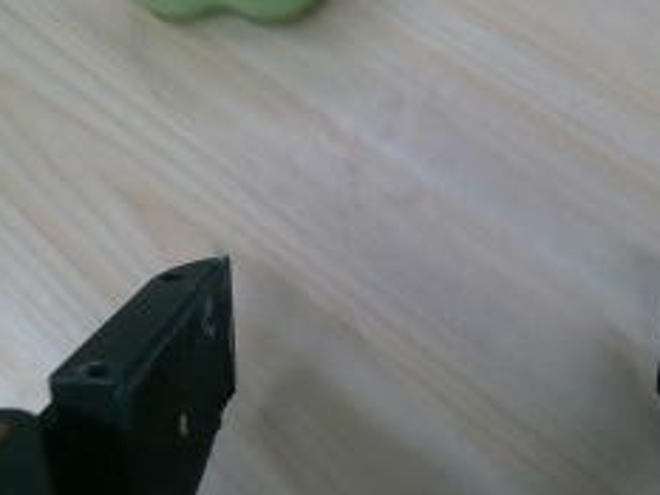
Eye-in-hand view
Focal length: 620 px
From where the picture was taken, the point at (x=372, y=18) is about 0.14 metres away.
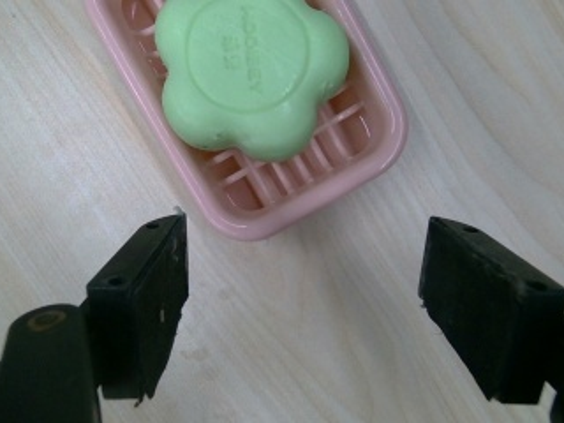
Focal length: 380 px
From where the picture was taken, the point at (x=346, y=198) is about 0.17 metres away.
